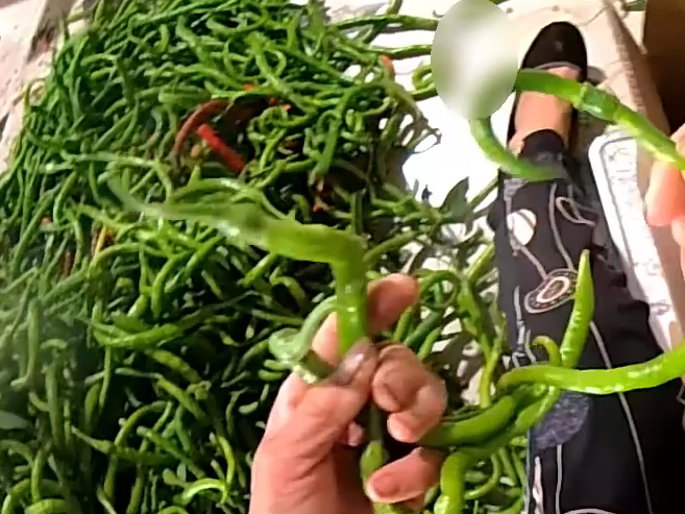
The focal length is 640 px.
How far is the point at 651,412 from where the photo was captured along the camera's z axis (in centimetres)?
34.5

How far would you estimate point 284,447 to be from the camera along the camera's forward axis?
248 millimetres

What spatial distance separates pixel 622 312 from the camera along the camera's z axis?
35.2 centimetres

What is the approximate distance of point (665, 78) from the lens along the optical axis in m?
0.462

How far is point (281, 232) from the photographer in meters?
0.231

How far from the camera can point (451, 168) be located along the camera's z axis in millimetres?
801

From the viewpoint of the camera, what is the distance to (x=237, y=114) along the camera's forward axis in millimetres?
830
